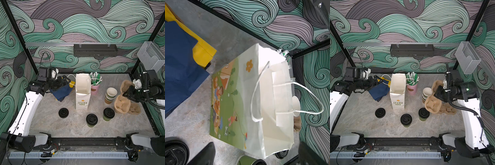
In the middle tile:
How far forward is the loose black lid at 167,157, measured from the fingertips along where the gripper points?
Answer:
0.103 meters or so.
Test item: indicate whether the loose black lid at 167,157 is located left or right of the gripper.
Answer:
The answer is left.
